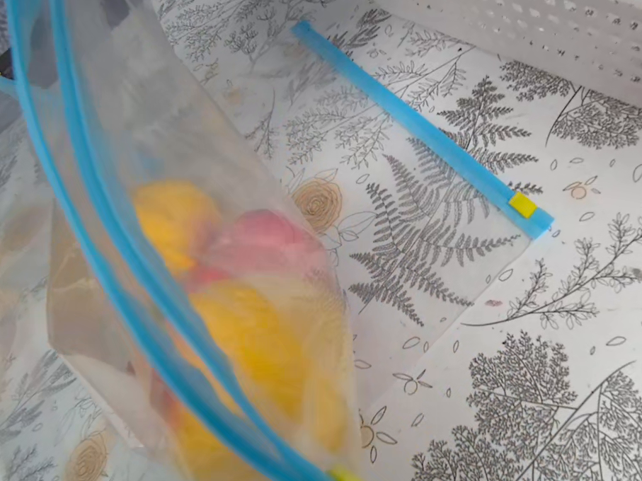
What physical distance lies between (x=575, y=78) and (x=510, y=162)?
0.193ft

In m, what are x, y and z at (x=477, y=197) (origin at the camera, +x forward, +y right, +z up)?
(0.261, 0.091, 0.023)

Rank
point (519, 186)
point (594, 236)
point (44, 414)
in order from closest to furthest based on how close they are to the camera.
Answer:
1. point (594, 236)
2. point (519, 186)
3. point (44, 414)

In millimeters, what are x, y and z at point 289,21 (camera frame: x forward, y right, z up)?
(402, -22, 170)

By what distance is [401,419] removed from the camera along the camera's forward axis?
230mm

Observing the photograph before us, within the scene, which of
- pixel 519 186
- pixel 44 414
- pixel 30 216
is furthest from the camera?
pixel 30 216

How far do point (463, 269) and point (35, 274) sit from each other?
1.042ft

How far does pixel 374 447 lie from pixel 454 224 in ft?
0.384

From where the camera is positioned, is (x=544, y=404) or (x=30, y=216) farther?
(x=30, y=216)

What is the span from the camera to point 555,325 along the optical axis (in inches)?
8.46

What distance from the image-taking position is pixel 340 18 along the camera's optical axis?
0.378 meters

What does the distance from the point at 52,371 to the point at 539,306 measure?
307 millimetres

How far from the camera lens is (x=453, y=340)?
0.235 m

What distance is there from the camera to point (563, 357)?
0.684 ft

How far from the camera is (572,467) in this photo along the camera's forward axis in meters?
0.190

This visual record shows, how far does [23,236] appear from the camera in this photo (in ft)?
1.373

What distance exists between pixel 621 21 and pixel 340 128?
7.25 inches

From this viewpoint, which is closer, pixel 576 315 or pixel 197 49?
pixel 576 315

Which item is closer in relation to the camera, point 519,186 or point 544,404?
point 544,404

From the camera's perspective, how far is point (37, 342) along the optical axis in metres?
0.361

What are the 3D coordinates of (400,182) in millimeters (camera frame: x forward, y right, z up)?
(289, 51, 34)

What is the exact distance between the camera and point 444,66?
0.313m

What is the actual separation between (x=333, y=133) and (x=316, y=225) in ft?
0.218
